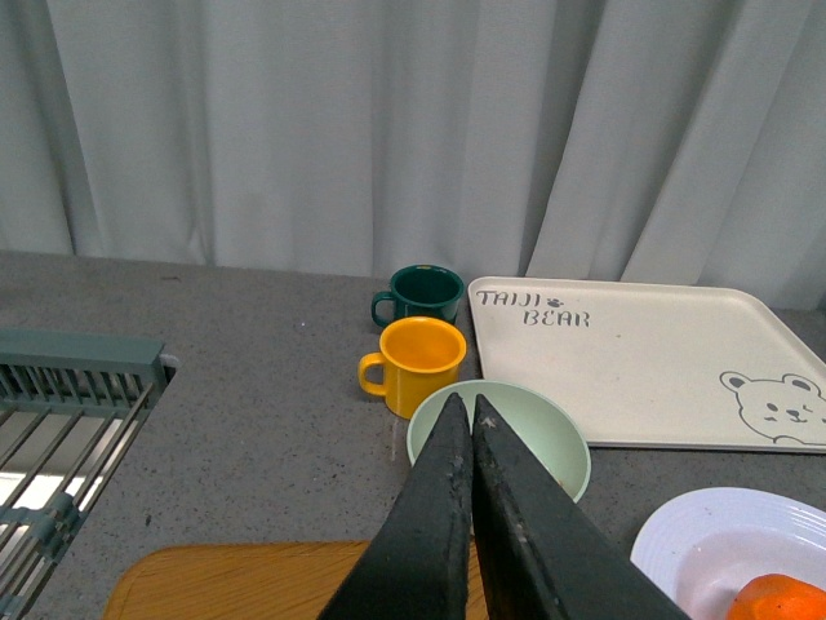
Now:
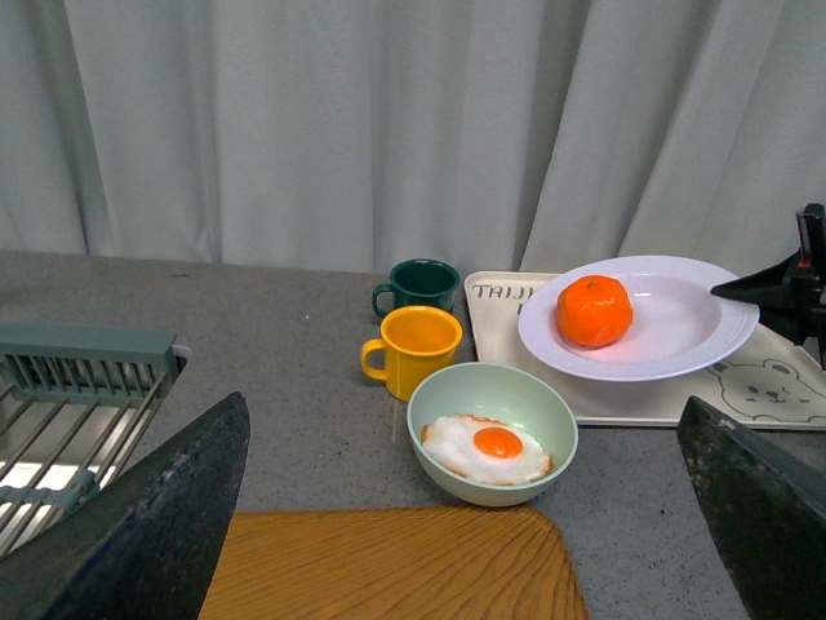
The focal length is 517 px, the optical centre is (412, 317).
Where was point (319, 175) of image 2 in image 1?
[316, 174]
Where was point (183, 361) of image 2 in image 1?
[172, 371]
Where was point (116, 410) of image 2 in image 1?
[102, 420]
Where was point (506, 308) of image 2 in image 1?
[512, 315]
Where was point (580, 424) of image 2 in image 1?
[591, 446]
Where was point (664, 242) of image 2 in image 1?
[678, 248]
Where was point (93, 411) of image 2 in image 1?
[78, 421]
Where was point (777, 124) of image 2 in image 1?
[802, 125]
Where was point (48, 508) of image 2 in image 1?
[25, 529]
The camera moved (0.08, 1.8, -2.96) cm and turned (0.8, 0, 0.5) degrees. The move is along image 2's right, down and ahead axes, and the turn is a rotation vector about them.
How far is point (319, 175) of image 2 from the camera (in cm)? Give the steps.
In image 1: (316, 174)
Lens distortion: small
With the camera's turn undone = (316, 174) rotated by (-0.8, 0, -0.5) degrees = (315, 183)
Disparity in y = 183 - 175 = 8 px, too small to triangulate
Depth ~ 62.3 cm
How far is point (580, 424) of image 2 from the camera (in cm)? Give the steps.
In image 1: (591, 446)
Lens distortion: small
With the camera's turn undone = (591, 446) rotated by (-0.8, 0, -0.5) degrees = (593, 452)
Disparity in y = 452 - 424 = 28 px
Pixels from centre = 452 - 317 = 135 px
Depth = (focal length * move down - pixels from centre * move ahead) / disparity = (517 * 1.8 - 135 * (-2.96)) / 28 = (930.6 - (-399.6)) / 28 = 1330.2 / 28 = 47.5 cm
